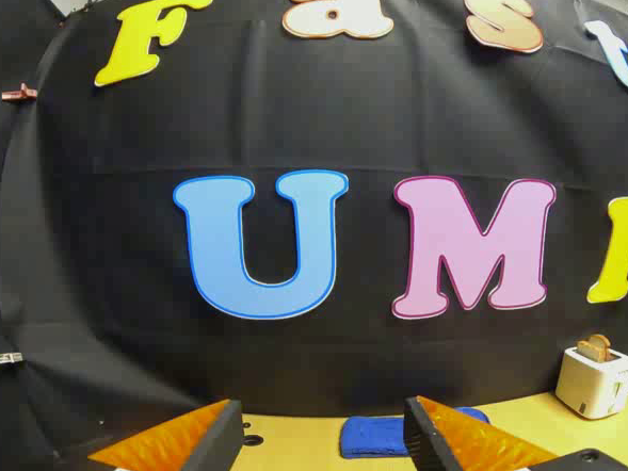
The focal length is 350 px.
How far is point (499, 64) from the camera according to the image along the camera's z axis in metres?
0.60

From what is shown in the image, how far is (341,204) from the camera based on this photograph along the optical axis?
24.02 inches

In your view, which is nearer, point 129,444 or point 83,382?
point 129,444

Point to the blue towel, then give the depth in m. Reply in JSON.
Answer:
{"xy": [372, 435], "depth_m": 0.575}

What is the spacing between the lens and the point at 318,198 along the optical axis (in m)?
0.60

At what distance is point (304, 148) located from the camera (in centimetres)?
60.8

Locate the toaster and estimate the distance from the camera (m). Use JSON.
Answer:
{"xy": [595, 380], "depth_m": 0.487}

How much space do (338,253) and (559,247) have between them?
48.0 centimetres

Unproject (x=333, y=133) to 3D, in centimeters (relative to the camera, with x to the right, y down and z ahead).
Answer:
(3.5, -21.5, 60.9)

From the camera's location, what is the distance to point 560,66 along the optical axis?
58.6 cm

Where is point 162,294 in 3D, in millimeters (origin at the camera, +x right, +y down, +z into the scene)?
(-305, 132, 629)

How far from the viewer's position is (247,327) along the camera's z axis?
0.64m

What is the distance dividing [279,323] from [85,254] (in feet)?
1.49

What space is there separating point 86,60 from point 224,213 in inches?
25.66

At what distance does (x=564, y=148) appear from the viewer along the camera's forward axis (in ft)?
1.93

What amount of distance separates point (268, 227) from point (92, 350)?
0.52 meters

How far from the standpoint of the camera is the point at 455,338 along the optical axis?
627 mm
